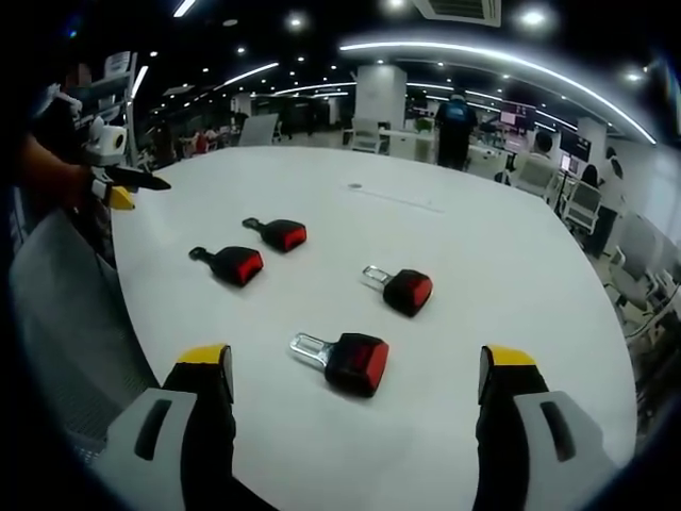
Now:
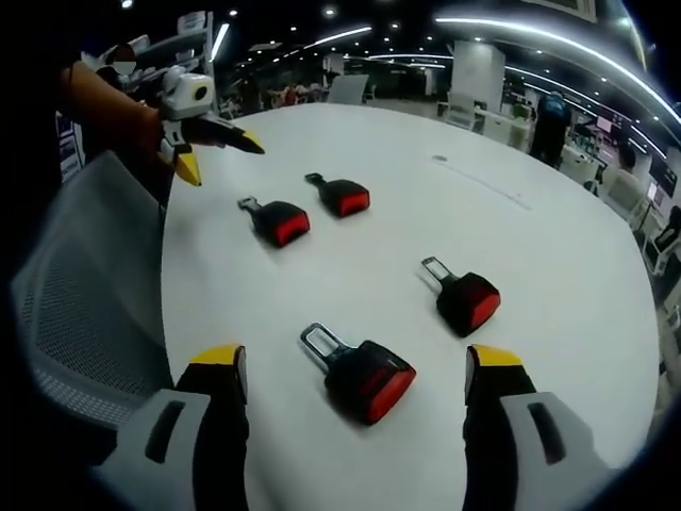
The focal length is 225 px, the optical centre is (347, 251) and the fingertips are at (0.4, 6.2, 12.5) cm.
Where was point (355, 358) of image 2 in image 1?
[341, 348]
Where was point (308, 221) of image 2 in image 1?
[261, 259]
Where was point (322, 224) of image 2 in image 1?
[272, 260]
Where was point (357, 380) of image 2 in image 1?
[349, 362]
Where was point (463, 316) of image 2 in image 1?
[407, 302]
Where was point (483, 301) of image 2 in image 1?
[419, 286]
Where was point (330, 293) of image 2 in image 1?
[299, 310]
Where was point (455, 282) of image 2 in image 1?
[393, 280]
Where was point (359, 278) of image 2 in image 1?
[317, 294]
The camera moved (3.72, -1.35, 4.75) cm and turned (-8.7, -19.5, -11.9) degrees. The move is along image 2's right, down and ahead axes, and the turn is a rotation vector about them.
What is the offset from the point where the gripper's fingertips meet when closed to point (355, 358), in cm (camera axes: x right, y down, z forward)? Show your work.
Same point in image 1: (341, 348)
Lens distortion: small
Without the rotation = (341, 348) rotated by (8.7, 19.5, 11.9) degrees = (401, 317)
Parallax in x = 401 - 355 = 46 px
Pixels from centre = 401 - 347 = 54 px
Depth = (focal length · move right - pixels from centre · move ahead) / parallax = (225 · 3.72 - 54 · 4.75) / 46 = (837 - 256.5) / 46 = 580.5 / 46 = 12.6 cm
Right of the camera ≈ 0.5 cm
Down from the camera ≈ 6.5 cm
Offset = (right, down, depth) - fingertips = (0.5, 6.5, 12.6) - (0.4, 6.2, 12.5) = (0.1, 0.3, 0.1) cm
Between the fingers? yes
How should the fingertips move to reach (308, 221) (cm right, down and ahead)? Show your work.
Same point in image 1: (261, 259)
Lens distortion: too large to triangulate
Depth ≈ 26.3 cm
Right of the camera = (x - centre x) · depth / focal length = (308 - 347) · 26.3 / 225 = -4.6 cm
Down from the camera = (y - centre y) · depth / focal length = (221 - 251) · 26.3 / 225 = -3.5 cm
Offset = (right, down, depth) - fingertips = (-4.6, -3.5, 26.3) - (0.4, 6.2, 12.5) = (-5.0, -9.7, 13.8) cm
Between the fingers? no
